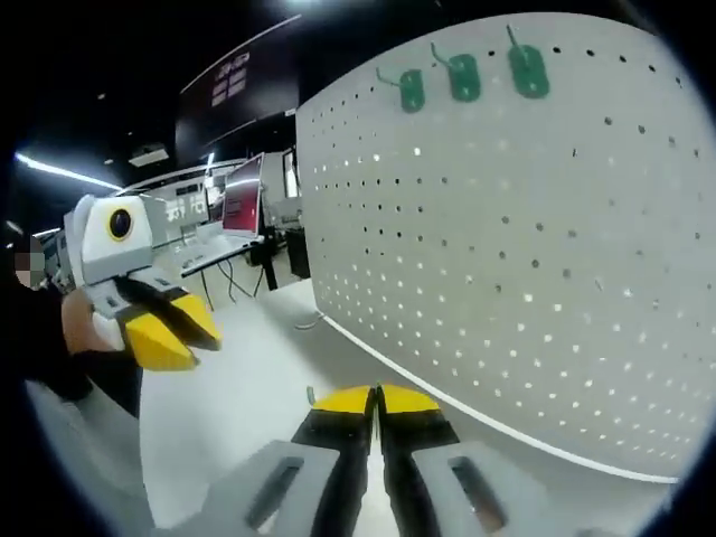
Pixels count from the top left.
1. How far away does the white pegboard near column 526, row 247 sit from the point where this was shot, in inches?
5.4
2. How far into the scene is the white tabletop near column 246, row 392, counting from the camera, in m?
0.254
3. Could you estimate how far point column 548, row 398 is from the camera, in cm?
13.9
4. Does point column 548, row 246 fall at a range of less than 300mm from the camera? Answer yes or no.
yes
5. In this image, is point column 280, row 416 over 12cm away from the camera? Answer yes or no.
yes
